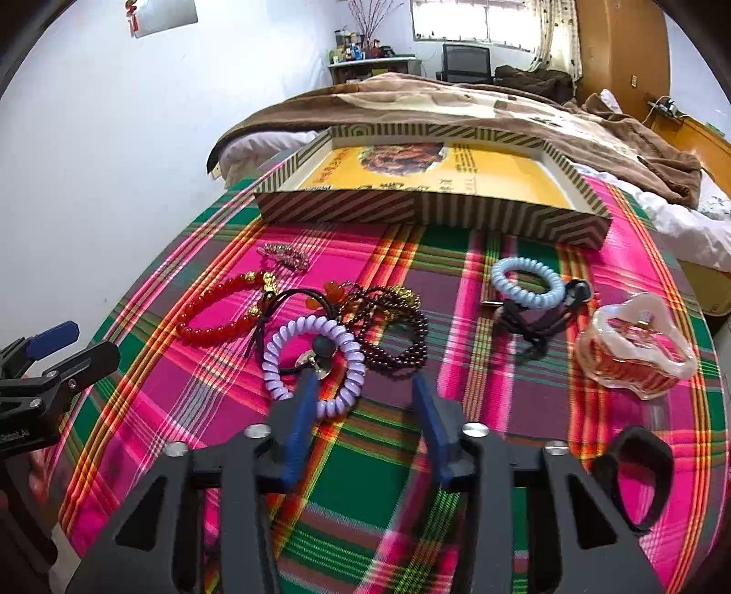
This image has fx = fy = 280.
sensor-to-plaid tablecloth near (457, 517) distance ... 90 mm
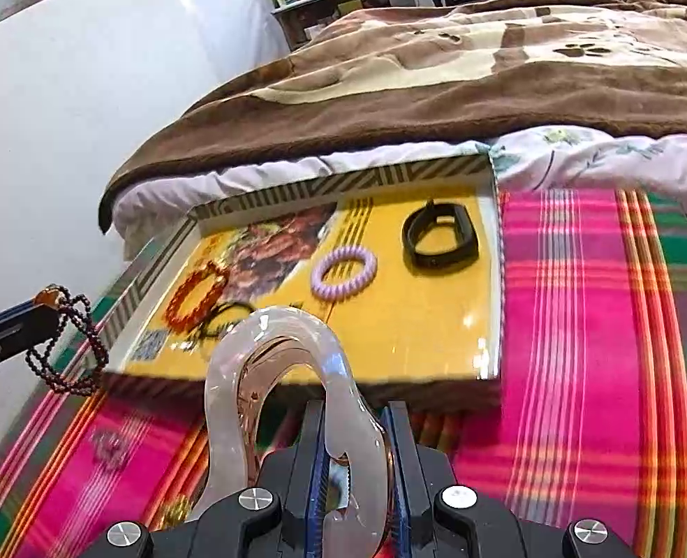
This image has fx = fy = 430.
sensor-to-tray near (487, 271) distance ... 287 mm
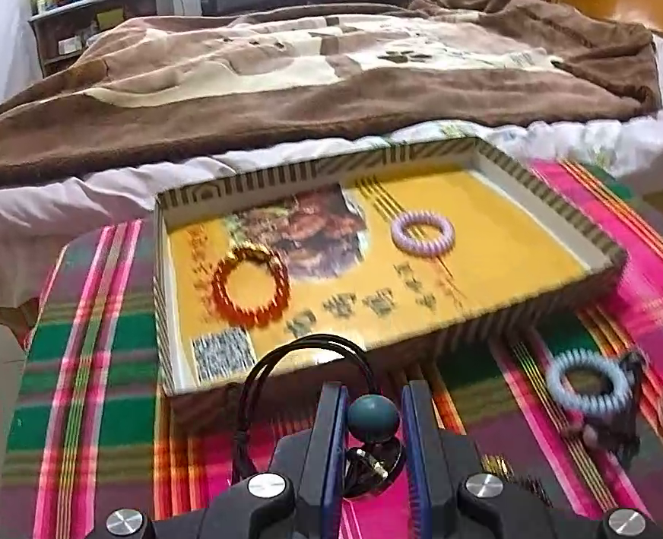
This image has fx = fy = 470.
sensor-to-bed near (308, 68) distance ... 962 mm
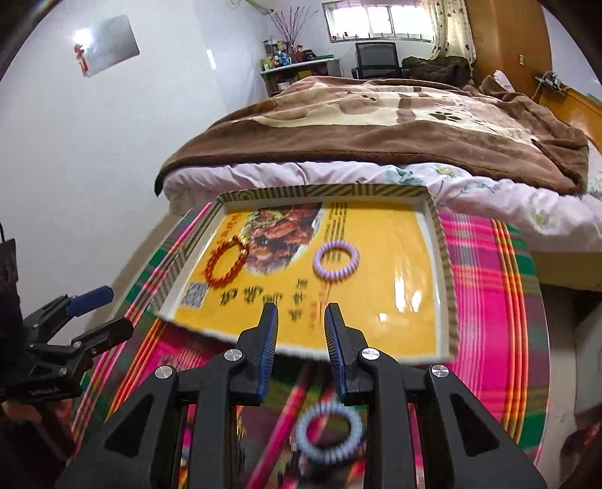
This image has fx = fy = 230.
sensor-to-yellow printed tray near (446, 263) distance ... 195 mm
